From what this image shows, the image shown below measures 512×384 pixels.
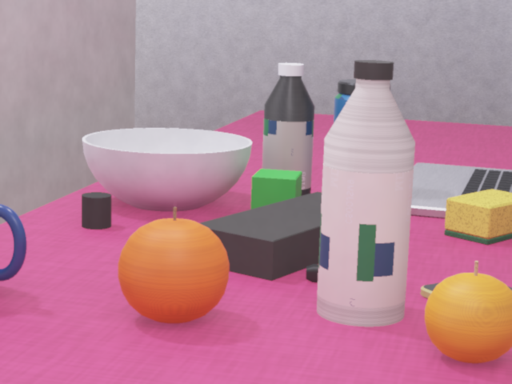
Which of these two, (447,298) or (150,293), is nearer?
(447,298)

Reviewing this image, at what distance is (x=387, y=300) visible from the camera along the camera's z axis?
2.656ft

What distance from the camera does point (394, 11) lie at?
12.467 ft

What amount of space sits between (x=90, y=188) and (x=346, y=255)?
1.870 ft

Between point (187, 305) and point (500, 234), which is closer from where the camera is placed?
point (187, 305)

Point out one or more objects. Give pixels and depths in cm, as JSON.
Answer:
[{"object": "cylinder", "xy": [96, 210], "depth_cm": 108.5}]

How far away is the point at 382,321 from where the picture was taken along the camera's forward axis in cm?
81.2

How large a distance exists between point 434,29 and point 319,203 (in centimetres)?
276.7

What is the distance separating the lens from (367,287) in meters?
0.803

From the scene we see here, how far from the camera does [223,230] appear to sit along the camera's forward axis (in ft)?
3.107

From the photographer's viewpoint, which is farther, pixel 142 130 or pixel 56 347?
pixel 142 130

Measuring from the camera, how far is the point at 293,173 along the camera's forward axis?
117.5 centimetres

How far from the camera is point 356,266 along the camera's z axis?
801 millimetres

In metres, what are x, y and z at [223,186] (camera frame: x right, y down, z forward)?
(-0.036, -0.007, 1.171)

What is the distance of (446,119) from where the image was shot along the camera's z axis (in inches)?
147.45

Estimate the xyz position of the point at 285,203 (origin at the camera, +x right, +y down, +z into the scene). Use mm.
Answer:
(30, 12, 1072)

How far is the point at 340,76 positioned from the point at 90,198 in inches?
116.22

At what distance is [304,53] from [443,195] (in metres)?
2.818
